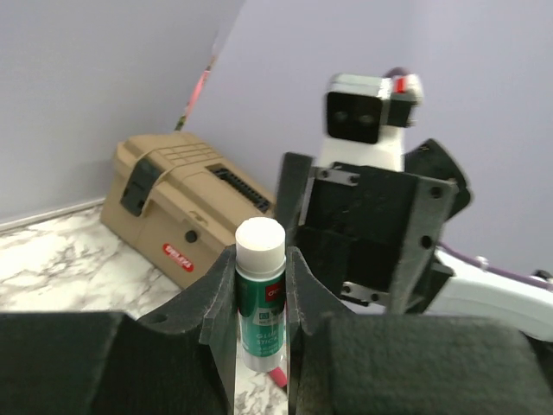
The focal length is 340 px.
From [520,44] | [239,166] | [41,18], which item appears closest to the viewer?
[41,18]

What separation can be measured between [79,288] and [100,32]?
427 millimetres

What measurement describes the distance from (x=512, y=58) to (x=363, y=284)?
634mm

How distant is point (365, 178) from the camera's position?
23.2 cm

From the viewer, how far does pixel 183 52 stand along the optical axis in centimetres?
73.4

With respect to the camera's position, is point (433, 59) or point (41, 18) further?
point (433, 59)

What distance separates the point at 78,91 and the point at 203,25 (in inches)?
12.35

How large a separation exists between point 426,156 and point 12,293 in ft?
1.974

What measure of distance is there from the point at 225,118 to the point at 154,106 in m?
0.171

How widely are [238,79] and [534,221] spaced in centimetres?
71.8

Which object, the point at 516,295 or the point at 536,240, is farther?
the point at 536,240

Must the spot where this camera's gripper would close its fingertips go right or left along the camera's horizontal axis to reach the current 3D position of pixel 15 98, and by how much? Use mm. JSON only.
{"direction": "left", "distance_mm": 381}

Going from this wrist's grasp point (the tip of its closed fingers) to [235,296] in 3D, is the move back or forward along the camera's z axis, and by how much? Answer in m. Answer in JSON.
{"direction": "back", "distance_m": 0.060}

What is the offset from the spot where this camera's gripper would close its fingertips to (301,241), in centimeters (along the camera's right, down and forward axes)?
(2.3, 0.3, 9.7)

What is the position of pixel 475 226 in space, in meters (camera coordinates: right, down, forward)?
(0.420, 0.033, 0.720)

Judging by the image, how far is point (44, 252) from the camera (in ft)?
1.960

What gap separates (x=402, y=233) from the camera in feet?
0.745

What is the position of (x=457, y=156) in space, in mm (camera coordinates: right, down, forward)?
(370, -116, 699)

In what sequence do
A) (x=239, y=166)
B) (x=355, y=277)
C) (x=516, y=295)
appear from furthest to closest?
(x=239, y=166) → (x=516, y=295) → (x=355, y=277)

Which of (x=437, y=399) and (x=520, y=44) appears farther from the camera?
(x=520, y=44)

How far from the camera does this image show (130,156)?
0.636 metres

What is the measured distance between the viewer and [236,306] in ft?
0.273

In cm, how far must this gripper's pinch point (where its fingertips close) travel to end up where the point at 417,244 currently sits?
10.4

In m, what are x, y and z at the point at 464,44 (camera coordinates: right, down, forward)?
(0.358, -0.323, 0.648)

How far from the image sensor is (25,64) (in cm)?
47.5

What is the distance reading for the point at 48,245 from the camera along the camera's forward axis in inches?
24.15

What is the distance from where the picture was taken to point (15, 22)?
1.421 ft
